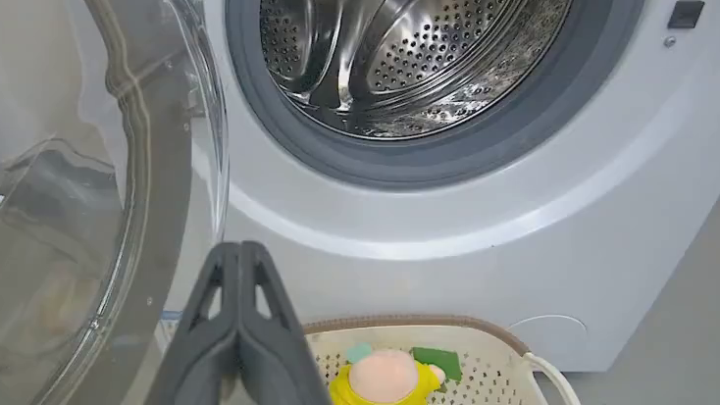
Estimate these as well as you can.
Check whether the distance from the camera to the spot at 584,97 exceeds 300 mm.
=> yes
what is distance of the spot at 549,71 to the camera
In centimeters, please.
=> approximately 50.1 cm
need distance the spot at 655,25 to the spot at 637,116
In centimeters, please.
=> approximately 8.2 cm
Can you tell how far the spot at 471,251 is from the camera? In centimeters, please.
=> approximately 55.3 cm
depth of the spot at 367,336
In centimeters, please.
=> approximately 57.7 cm
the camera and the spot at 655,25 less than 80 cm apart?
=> yes
